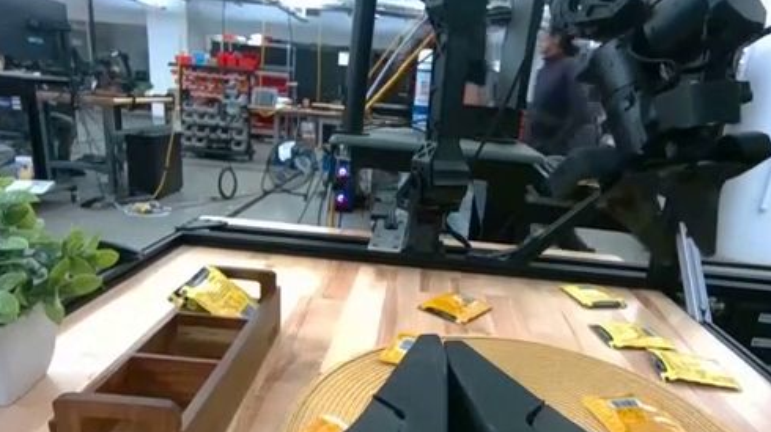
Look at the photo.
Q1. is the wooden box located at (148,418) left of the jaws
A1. yes

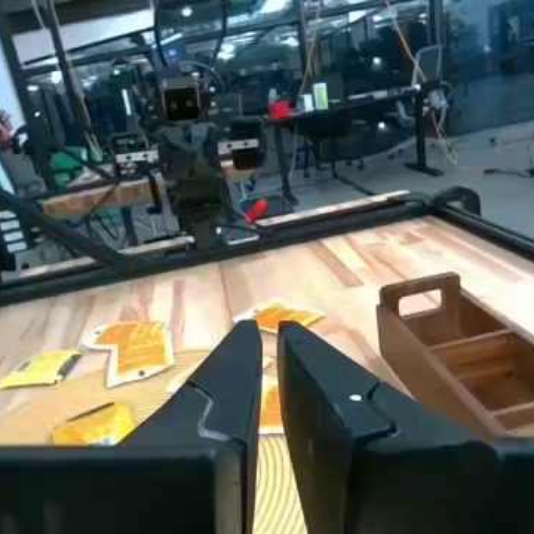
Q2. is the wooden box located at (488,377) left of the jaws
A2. no

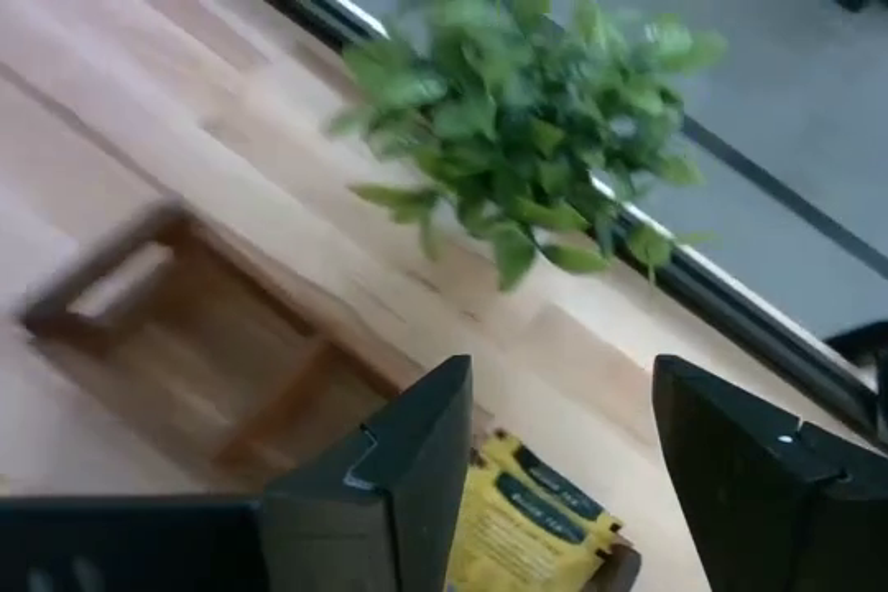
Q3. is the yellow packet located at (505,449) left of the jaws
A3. yes

